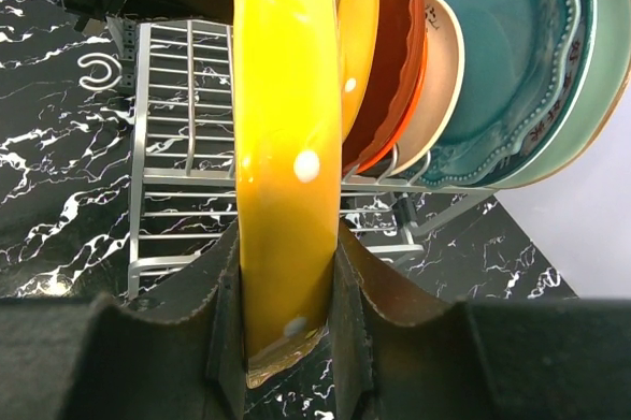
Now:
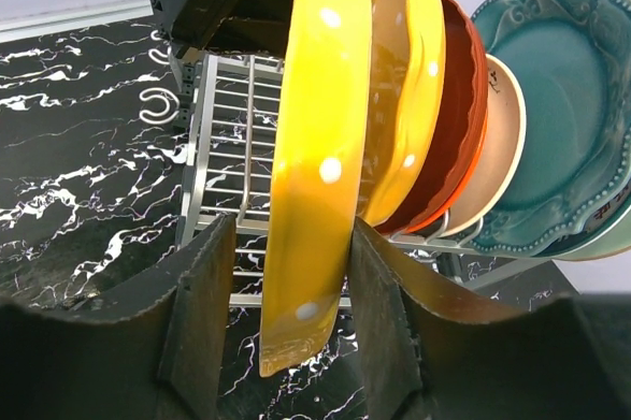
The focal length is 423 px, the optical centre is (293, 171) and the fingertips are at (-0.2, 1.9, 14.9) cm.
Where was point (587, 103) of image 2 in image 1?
[519, 29]
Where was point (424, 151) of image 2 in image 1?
[365, 75]
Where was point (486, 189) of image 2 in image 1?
[431, 123]
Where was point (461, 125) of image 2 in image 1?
[402, 52]
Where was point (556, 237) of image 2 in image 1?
[497, 160]
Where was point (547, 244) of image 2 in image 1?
[490, 168]
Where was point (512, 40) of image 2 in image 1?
out of view
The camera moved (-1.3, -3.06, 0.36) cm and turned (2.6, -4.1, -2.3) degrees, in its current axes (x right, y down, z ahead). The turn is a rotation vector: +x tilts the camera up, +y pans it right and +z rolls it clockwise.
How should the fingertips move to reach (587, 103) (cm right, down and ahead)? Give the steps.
Match in image 1: (519, 29)
Lens distortion: small
Without the rotation = (519, 29) rotated by (-2.6, 4.1, 2.3) degrees = (561, 55)
Disparity in y = 55 - 103 = -48 px
Pixels from centre = 55 - 171 = -116 px
Depth = (focal length · move down - pixels from centre · move ahead) / disparity = (423 · (-3.06) - (-116) · 0.36) / (-48) = (-1294.38 - (-41.76)) / (-48) = -1252.62 / (-48) = 26.1 cm
Right of the camera ≈ 18.5 cm
Down from the camera ≈ -4.2 cm
Offset = (right, down, depth) - fingertips = (18.5, -4.2, 26.1) - (-0.2, 1.9, 14.9) = (18.7, -6.1, 11.2) cm
Would the fingertips close on that exact spot? no
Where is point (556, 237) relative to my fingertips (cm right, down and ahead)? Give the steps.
Match in image 1: (497, 160)
Lens distortion: small
Without the rotation = (497, 160) rotated by (-2.6, 4.1, 2.3) degrees = (536, 188)
Disparity in y = 188 - 237 = -49 px
Pixels from centre = 188 - 171 = 17 px
Depth = (focal length · move down - pixels from centre · move ahead) / disparity = (423 · (-3.06) - 17 · 0.36) / (-49) = (-1294.38 - 6.12) / (-49) = -1300.5 / (-49) = 26.5 cm
Right of the camera ≈ 16.7 cm
Down from the camera ≈ 4.2 cm
Offset = (right, down, depth) - fingertips = (16.7, 4.2, 26.5) - (-0.2, 1.9, 14.9) = (16.9, 2.3, 11.6) cm
Would the fingertips close on that exact spot? no
